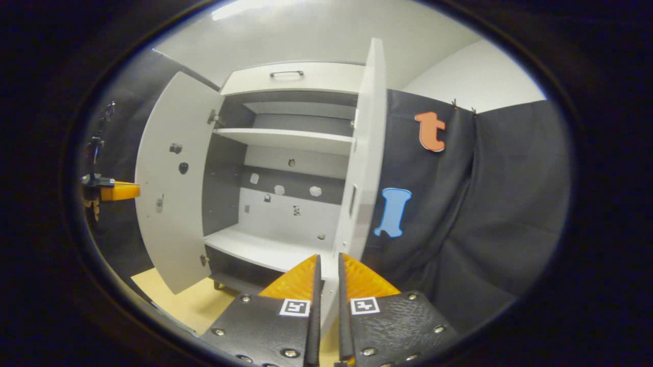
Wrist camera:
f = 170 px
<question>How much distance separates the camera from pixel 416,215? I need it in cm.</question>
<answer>Looks like 77.7 cm.</answer>
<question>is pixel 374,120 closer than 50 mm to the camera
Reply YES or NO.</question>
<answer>NO</answer>
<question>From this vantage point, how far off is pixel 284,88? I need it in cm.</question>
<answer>38.4 cm or so.</answer>
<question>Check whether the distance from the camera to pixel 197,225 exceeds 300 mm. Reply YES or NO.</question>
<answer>YES</answer>
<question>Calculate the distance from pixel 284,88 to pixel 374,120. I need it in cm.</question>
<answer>39.8 cm or so.</answer>
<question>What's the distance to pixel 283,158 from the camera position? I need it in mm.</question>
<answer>681 mm.</answer>
